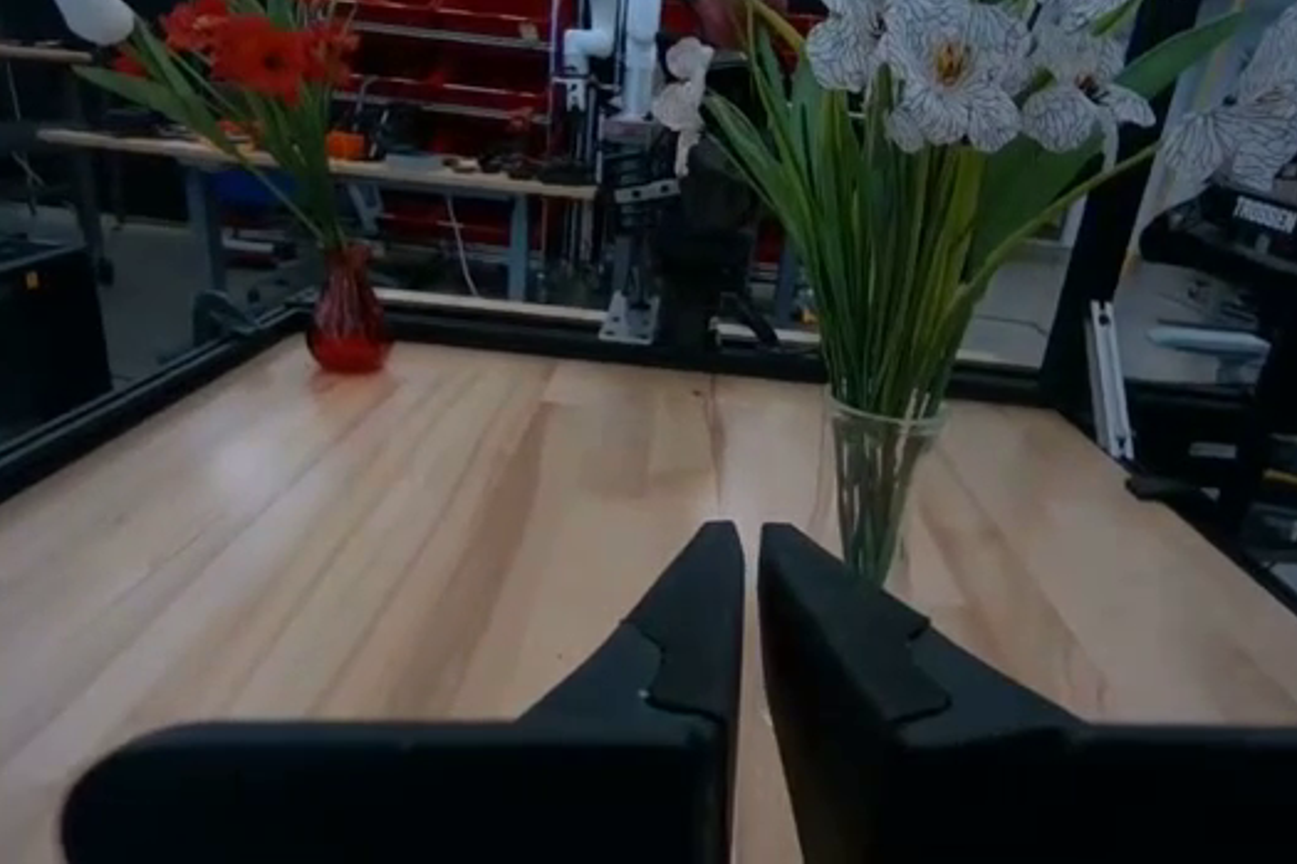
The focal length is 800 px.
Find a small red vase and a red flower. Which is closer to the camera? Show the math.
Small red vase: pixel (347, 335), depth ≈ 65.5 cm
Red flower: pixel (261, 55), depth ≈ 50.9 cm
Comparison: 50.9 < 65.5
Closer: red flower
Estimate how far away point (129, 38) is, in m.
0.49
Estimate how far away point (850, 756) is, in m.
0.07
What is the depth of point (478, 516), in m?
0.47
